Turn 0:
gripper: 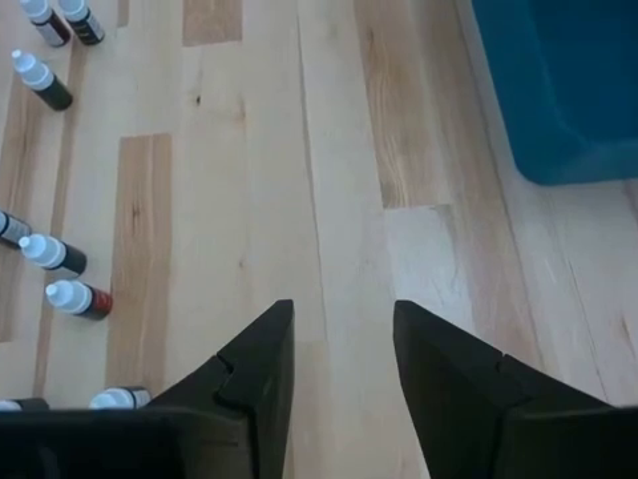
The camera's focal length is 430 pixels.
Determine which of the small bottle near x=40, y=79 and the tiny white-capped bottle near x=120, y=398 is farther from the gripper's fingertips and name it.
the small bottle
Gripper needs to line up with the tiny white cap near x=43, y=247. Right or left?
left
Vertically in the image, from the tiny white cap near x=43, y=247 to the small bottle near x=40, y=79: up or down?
up
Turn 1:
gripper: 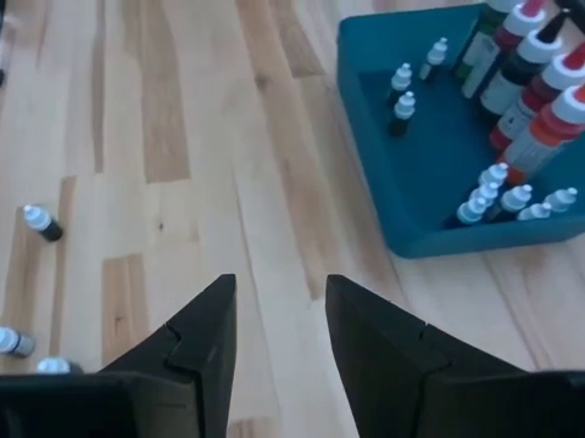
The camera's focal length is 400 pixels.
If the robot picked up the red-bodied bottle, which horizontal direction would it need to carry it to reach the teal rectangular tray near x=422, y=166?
left
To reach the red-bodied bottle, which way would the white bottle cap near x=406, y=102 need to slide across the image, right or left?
right
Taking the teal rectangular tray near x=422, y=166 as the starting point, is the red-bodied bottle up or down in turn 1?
up
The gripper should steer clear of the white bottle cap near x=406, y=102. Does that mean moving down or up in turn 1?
down
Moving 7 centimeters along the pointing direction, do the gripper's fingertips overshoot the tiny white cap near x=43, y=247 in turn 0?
no
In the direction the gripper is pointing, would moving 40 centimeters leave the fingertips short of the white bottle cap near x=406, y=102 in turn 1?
no
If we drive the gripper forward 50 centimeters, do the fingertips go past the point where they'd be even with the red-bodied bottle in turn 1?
yes
